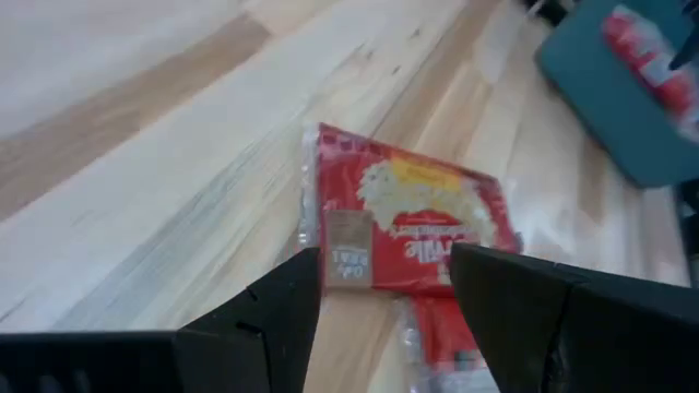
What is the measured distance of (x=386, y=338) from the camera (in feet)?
0.66

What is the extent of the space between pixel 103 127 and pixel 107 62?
4.4cm

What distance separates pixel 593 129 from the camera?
45.8cm

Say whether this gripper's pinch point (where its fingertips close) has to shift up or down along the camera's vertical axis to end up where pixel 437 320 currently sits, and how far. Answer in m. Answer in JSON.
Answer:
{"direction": "down", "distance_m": 0.055}

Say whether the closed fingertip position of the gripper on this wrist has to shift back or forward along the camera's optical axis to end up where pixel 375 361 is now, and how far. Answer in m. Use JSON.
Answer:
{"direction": "forward", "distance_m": 0.082}

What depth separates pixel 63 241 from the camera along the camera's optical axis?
15.1 centimetres

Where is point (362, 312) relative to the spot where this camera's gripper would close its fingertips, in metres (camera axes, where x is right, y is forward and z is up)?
(-0.005, 0.092, -0.045)

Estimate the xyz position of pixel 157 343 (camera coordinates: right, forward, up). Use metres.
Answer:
(-0.019, 0.035, -0.014)

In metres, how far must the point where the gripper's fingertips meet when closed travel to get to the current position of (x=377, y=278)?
0.10

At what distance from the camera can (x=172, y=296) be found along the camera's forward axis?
0.16 m

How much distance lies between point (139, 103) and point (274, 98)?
82 mm

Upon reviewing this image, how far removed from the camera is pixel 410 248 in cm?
23.0

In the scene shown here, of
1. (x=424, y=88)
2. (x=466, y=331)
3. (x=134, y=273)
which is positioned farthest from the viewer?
(x=424, y=88)

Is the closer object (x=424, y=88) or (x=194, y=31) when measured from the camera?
(x=194, y=31)

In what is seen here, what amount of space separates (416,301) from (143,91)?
0.668 feet

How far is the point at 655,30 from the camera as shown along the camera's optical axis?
1.263 feet

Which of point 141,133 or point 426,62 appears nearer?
point 141,133

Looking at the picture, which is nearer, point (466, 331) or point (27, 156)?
point (27, 156)

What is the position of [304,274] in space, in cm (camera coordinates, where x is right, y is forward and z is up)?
(-1.2, 8.4, -1.8)

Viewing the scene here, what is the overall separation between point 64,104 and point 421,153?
0.23 metres

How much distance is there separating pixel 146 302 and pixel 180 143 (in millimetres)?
88

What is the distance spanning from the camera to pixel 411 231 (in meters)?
0.24

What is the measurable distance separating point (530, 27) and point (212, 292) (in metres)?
0.61

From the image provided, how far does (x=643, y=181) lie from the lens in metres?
0.44

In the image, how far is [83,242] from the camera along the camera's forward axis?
0.15 meters

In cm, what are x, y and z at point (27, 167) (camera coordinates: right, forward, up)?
(-14.6, 15.7, 1.5)

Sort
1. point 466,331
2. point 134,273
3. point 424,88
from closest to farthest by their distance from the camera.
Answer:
point 134,273 < point 466,331 < point 424,88
